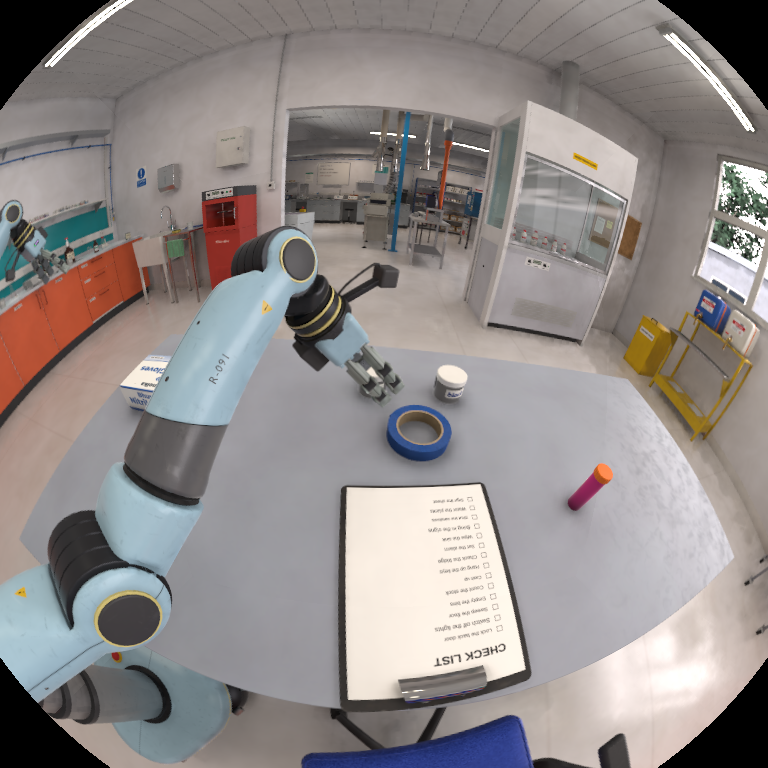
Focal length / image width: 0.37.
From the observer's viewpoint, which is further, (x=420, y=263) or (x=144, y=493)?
(x=420, y=263)

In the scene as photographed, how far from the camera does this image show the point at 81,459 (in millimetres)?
321

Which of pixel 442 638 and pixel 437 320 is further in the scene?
pixel 437 320

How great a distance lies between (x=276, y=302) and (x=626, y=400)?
95.8 cm

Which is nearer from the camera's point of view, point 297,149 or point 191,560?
point 191,560

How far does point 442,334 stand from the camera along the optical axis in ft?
8.207

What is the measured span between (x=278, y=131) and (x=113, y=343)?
2838mm

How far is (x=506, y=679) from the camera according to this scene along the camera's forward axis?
0.588 feet

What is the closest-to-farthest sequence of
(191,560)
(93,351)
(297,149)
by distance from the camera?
(191,560), (93,351), (297,149)

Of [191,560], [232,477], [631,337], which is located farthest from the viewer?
[631,337]

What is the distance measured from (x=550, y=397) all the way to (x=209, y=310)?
71.3 cm

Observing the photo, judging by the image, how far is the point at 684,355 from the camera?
196.0cm

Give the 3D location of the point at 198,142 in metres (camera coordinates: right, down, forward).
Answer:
(-2.208, -2.875, 1.976)

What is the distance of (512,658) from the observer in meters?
0.201

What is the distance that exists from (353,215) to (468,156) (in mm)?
4850

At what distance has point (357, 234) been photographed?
687.4 centimetres

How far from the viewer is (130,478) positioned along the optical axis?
0.132 m

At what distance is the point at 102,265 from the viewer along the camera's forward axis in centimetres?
198.2

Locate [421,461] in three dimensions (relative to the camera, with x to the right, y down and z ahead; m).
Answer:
(0.062, 0.128, 0.454)

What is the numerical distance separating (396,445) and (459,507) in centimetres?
14.3

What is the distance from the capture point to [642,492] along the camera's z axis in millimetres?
395

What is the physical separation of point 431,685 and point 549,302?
3.063m

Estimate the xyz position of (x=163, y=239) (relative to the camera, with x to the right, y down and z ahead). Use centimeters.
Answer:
(-250.5, -164.2, 224.4)
